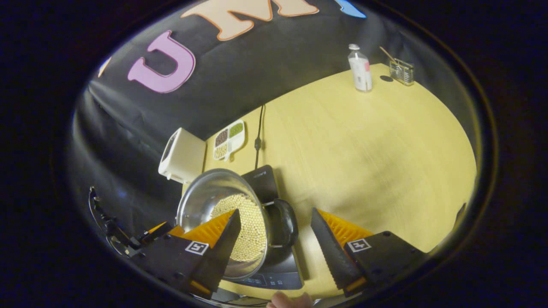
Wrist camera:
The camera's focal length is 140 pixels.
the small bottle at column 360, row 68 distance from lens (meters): 0.243
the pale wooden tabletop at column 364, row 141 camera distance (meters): 0.267
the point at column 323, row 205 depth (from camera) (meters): 0.248
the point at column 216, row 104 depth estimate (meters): 0.445
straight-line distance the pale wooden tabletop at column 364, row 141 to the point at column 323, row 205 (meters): 0.187
